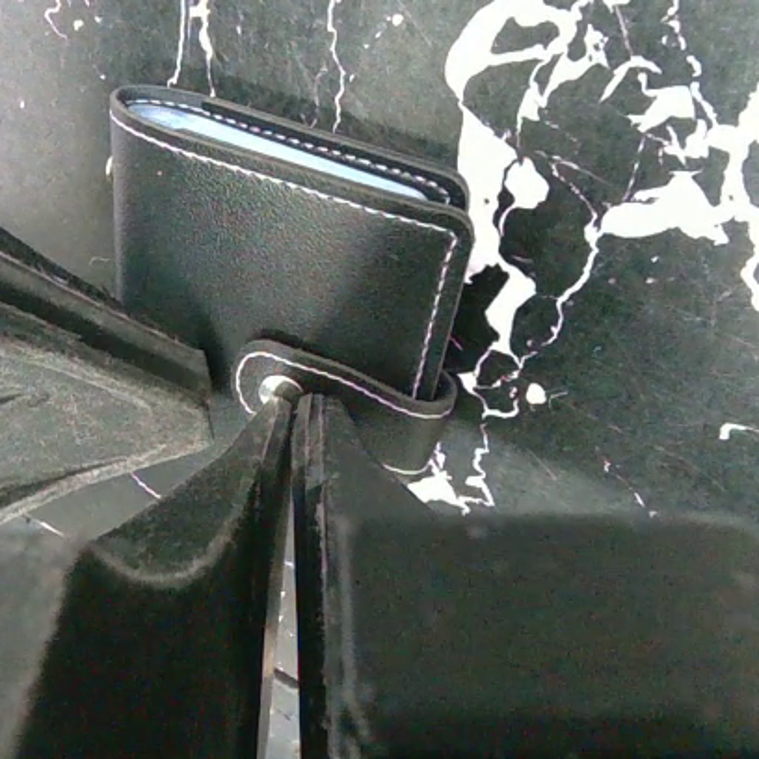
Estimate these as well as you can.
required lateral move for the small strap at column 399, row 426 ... Right.
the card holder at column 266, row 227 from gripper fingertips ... 0.038 m.
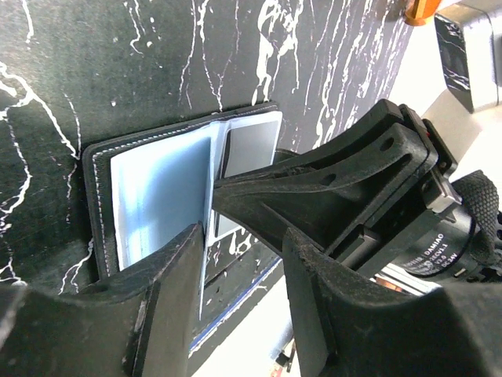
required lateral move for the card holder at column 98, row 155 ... Left.
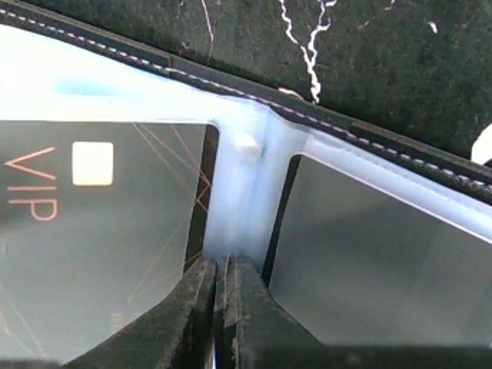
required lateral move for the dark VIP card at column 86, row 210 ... Left.
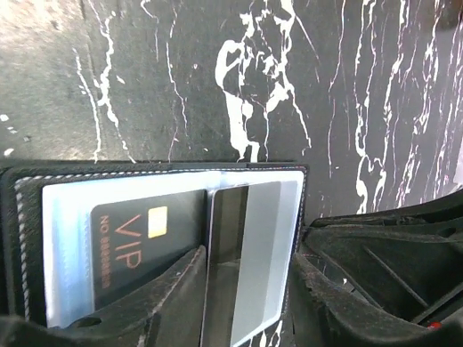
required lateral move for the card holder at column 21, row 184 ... Left.
